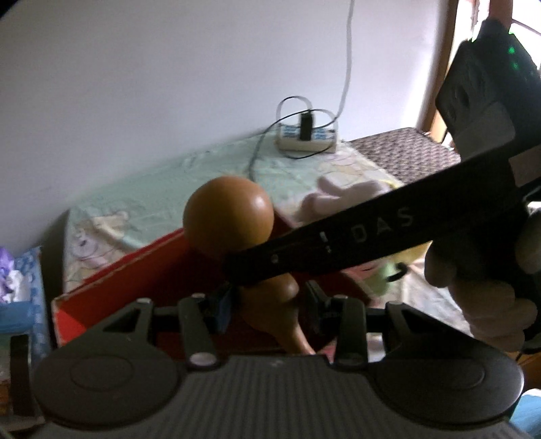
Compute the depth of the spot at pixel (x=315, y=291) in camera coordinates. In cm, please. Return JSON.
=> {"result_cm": 12.0}
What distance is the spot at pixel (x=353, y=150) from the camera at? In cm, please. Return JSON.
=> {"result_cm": 68.0}
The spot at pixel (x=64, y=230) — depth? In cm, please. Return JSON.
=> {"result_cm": 48.3}
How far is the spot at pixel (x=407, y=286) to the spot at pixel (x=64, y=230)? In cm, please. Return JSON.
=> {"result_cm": 79.1}
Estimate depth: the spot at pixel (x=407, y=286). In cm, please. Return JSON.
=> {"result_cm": 37.0}
